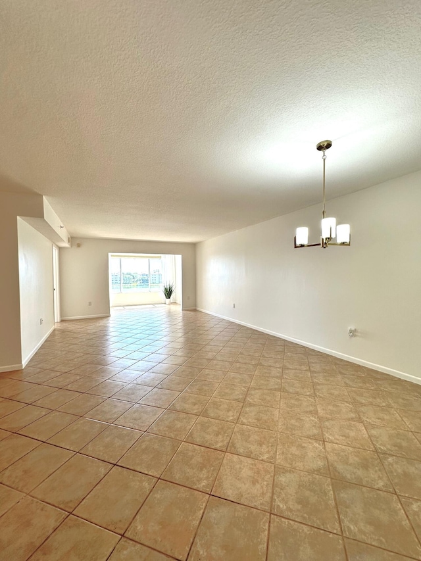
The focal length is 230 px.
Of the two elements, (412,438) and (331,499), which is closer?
(331,499)

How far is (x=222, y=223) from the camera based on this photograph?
5.27 metres

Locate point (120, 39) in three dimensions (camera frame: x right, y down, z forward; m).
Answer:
(-0.43, -1.15, 1.11)

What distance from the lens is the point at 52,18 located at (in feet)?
3.29

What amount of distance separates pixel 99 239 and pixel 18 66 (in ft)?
21.6

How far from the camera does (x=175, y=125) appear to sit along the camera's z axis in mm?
1764

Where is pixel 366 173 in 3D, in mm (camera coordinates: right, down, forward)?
(1801, -1242, 2688)

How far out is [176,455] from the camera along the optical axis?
1.71 m

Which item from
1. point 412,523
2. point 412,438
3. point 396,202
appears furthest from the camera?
point 396,202

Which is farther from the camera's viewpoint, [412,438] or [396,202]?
[396,202]

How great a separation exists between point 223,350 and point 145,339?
6.03 feet

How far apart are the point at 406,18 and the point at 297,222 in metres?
3.35

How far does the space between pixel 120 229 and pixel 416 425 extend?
6.14 metres

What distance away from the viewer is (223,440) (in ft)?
6.08

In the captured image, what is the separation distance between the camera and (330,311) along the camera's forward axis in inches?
146

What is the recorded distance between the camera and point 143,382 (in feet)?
9.51

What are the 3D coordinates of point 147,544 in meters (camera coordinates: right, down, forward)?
(-0.31, 1.29, 1.14)

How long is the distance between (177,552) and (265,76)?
251cm

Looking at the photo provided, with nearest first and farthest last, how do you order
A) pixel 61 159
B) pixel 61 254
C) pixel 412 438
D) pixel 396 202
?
pixel 412 438 → pixel 61 159 → pixel 396 202 → pixel 61 254

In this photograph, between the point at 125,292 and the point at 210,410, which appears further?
the point at 125,292

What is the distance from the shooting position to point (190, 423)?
207 cm

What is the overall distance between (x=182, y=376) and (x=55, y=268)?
5634mm

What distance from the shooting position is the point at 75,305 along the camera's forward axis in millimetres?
7094
